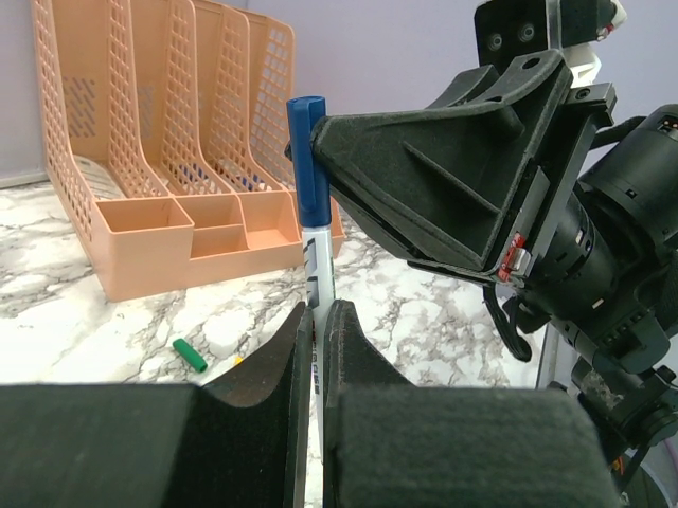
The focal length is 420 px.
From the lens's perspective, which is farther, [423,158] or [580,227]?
[580,227]

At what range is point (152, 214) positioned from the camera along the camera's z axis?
471 mm

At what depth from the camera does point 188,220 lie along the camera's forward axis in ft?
1.476

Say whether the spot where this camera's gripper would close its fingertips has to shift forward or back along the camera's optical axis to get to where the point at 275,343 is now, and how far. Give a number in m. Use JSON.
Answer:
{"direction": "back", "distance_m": 0.047}

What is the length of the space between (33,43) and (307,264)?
0.601 metres

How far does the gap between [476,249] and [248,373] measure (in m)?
0.108

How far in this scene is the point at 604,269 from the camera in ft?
0.750

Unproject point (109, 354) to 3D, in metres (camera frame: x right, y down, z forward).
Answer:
(-0.217, 0.088, 0.383)

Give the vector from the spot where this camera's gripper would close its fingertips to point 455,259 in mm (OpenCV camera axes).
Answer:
(51, -18, 12)

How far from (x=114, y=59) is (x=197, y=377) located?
44.3 cm

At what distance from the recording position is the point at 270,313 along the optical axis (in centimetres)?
49.7

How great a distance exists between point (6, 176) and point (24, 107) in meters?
0.100

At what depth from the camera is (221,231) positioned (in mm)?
511

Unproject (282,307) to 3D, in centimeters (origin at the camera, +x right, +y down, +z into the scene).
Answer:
(-7.5, 5.9, 51.3)

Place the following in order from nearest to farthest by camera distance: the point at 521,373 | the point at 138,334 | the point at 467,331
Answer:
the point at 138,334 → the point at 521,373 → the point at 467,331

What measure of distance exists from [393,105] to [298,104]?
638mm

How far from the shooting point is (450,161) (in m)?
0.159

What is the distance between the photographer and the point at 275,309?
50.5cm

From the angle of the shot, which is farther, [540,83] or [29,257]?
[29,257]

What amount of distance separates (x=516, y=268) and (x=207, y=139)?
2.221 feet

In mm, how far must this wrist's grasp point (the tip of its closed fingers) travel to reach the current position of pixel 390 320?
420

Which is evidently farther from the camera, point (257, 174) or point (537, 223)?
point (257, 174)

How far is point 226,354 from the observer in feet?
1.397

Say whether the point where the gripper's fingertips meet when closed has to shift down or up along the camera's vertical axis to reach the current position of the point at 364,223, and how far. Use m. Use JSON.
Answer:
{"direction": "up", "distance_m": 0.033}

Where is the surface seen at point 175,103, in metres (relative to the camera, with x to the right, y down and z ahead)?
(-0.252, -0.235, 0.620)

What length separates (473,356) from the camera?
545 millimetres

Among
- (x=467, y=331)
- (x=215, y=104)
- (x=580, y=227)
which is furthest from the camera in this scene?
(x=215, y=104)
